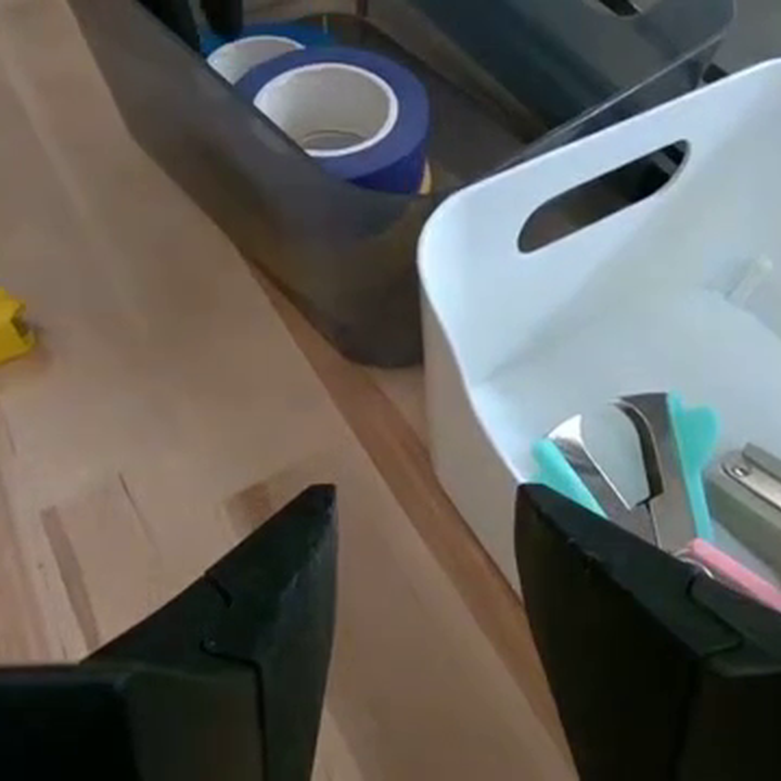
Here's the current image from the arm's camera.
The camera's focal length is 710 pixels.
Query: How far am I from the grey bin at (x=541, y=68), measured at the fingertips? Answer in m.
Result: roughly 0.232 metres
Query: How far forward of the tool tip is the purple tape roll, along the tool axis? Answer in m.
Result: roughly 0.151 metres
Query: Is the gripper currently to the right of the purple tape roll, so that it must move left?
Result: yes
Query: In the end effector's frame, where vertically is the purple tape roll compared with the gripper's line of pointing? Answer in m.
Result: 0.064 metres up
